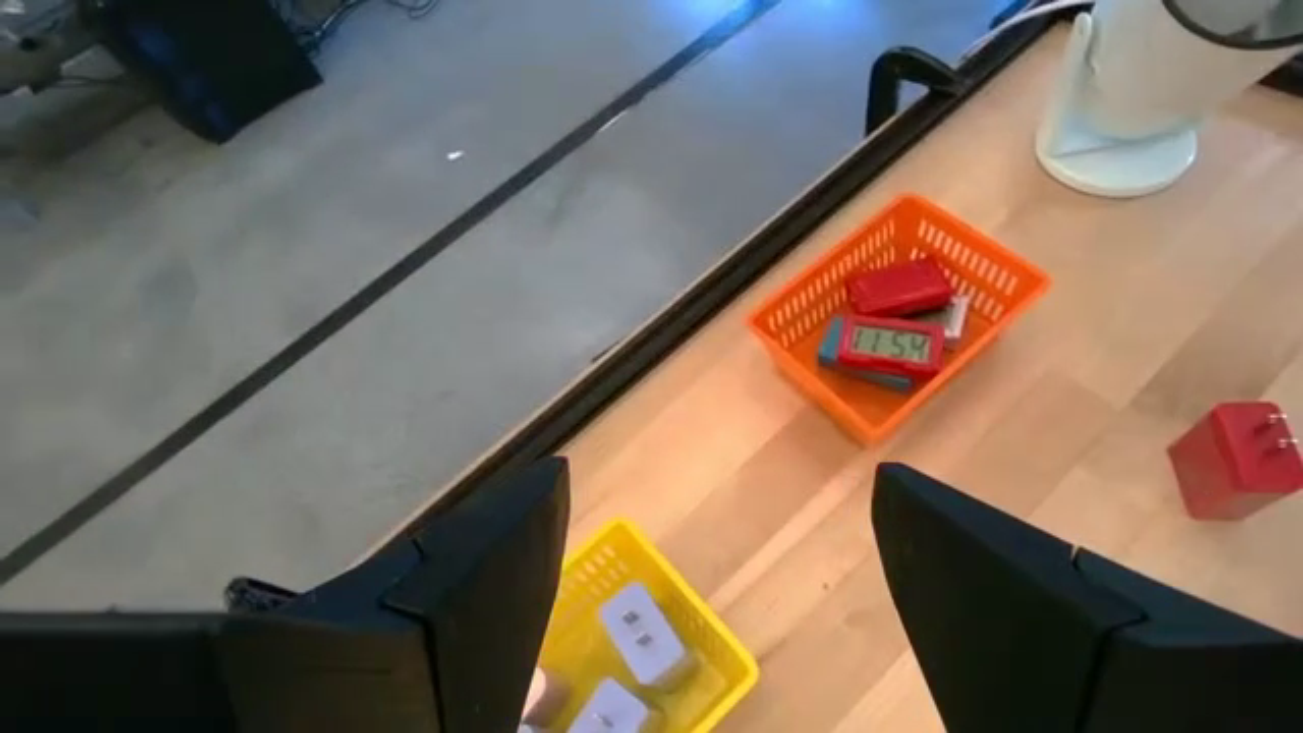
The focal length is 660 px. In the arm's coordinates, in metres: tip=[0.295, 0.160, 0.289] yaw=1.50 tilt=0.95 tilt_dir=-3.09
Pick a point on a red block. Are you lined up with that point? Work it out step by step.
Red block: at (1240, 453)
Spot straight below the gripper: (765, 711)
Error right in the image ≈ 0.244 m
Error up in the image ≈ 0.104 m
Image right, in the arm's axes = (cos(yaw), sin(yaw)) = (cos(1.50), sin(1.50)) = (0.071, 0.997)
Image up, in the arm's axes = (-sin(yaw), cos(yaw)) = (-0.997, 0.071)
Move = error right · image right + error up · image up = 0.244 · (0.071, 0.997) + 0.104 · (-0.997, 0.071) = (-0.086, 0.251) m
Target = tip + move = (0.295, 0.160) + (-0.086, 0.251) = (0.209, 0.411) m
Distance to move = √((-0.086)² + 0.251²) = 0.265 m
Lined up (within 0.02 m)? 0.265 ≥ 0.02, so no
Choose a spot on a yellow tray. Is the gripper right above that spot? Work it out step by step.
Yellow tray: at (634, 636)
Spot straight below the gripper: (765, 711)
Error right in the image ≈ -0.062 m
Error up in the image ≈ 0.030 m
Image right, in the arm's axes = (cos(yaw), sin(yaw)) = (cos(1.50), sin(1.50)) = (0.071, 0.997)
Image up, in the arm's axes = (-sin(yaw), cos(yaw)) = (-0.997, 0.071)
Move = error right · image right + error up · image up = -0.062 · (0.071, 0.997) + 0.030 · (-0.997, 0.071) = (-0.034, -0.060) m
Target = tip + move = (0.295, 0.160) + (-0.034, -0.060) = (0.261, 0.100) m
Distance to move = √((-0.034)² + (-0.060)²) = 0.069 m
Lined up (within 0.02 m)? 0.069 ≥ 0.02, so no
